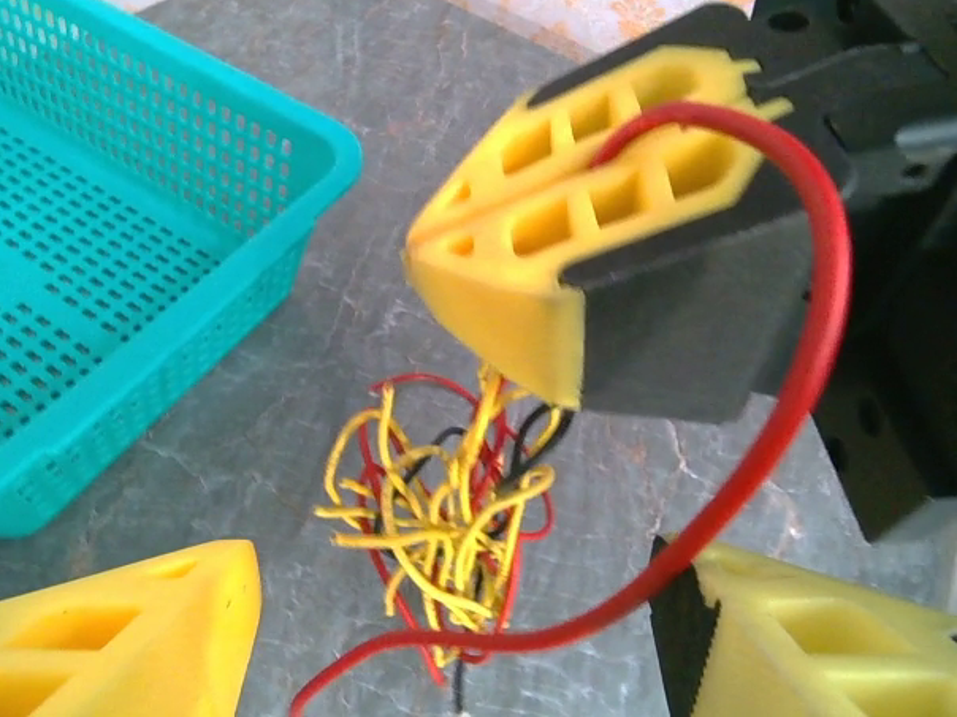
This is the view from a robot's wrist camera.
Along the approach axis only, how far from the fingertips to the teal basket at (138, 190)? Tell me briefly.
Something like 0.337 m.

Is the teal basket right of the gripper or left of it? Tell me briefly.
Going by the photo, left.

